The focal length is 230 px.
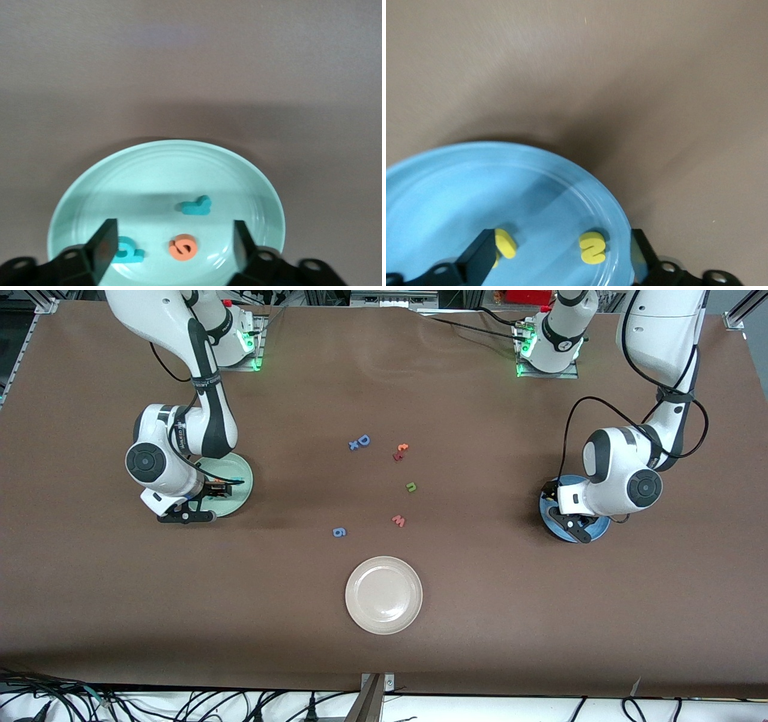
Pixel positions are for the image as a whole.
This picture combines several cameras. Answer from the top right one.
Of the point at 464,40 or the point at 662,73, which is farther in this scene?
the point at 662,73

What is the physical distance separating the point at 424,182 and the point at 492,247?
6.1cm

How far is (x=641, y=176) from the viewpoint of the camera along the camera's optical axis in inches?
7.27

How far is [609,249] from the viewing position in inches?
7.14

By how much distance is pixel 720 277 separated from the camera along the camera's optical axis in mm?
92

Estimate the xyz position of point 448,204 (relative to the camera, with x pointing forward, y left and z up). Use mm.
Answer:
(159, 88, -42)

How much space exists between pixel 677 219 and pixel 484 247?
6.14 inches

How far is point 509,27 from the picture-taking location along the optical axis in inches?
5.74

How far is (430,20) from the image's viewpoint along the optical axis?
5.42 inches

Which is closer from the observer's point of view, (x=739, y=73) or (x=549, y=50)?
(x=549, y=50)

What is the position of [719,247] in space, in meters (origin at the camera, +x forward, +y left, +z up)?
(0.215, -0.134, -0.098)

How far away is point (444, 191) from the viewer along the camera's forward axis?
6.13 inches

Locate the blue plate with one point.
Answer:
(456,191)

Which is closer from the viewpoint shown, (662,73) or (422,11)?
(422,11)

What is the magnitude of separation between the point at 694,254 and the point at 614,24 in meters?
0.209

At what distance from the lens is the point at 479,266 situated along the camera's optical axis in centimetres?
12.6

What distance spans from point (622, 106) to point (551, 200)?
86 mm

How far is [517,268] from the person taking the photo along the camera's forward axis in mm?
178
